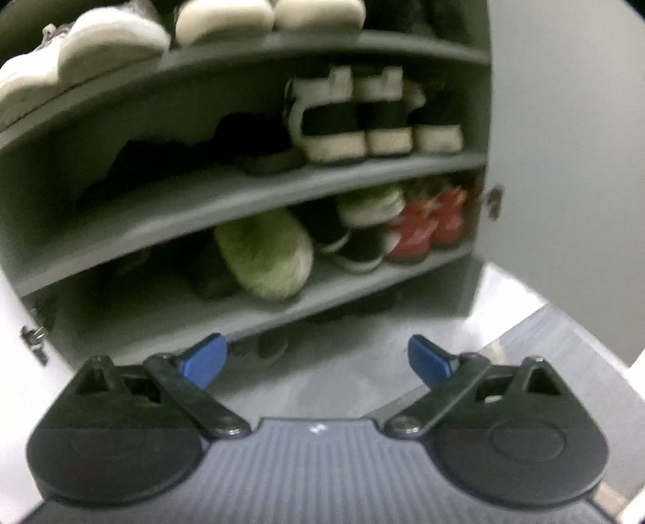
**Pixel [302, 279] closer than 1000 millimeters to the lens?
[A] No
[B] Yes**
B

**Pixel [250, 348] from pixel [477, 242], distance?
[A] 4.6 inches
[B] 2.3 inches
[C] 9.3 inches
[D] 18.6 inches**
D

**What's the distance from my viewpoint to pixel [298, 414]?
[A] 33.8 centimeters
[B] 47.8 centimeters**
B

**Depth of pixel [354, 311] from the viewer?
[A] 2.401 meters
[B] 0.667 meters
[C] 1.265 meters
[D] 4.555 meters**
B

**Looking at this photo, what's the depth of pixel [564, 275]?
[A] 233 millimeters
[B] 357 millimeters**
B

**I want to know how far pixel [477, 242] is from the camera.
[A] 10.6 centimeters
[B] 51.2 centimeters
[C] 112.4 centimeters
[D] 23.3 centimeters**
B

